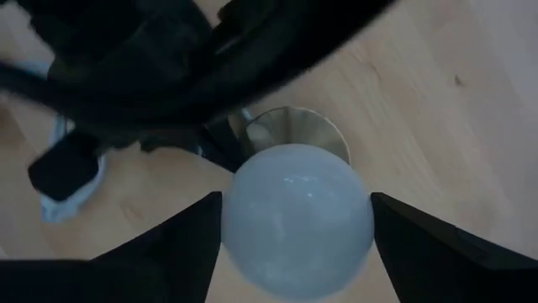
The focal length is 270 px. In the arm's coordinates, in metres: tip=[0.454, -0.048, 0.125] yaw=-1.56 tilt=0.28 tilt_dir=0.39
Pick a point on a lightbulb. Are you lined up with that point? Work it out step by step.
Lightbulb: pixel (298, 215)
Going straight down, the gripper lands at: (296, 199)
Offset right in the image ≈ 0.000 m
Offset up in the image ≈ -0.002 m
Image right, in the arm's axes = (cos(yaw), sin(yaw)) = (cos(-1.56), sin(-1.56)) = (0.011, -1.000)
Image up, in the arm's axes = (-sin(yaw), cos(yaw)) = (1.000, 0.011)
Move = offset right × image right + offset up × image up = 0.000 × (0.011, -1.000) + (-0.002) × (1.000, 0.011) = (-0.002, 0.000) m
New position = tip + move = (0.454, -0.048) + (-0.002, 0.000) = (0.452, -0.048) m
Distance to move = √((-0.002)² + 0.000²) = 0.002 m
Lined up (within 0.02 m)? 0.002 < 0.02, so yes
